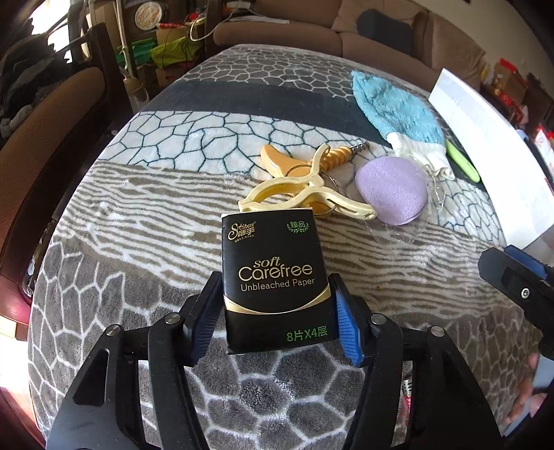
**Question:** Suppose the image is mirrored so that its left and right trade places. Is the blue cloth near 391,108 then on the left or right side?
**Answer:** left

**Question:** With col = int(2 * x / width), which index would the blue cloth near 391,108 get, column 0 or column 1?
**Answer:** column 1

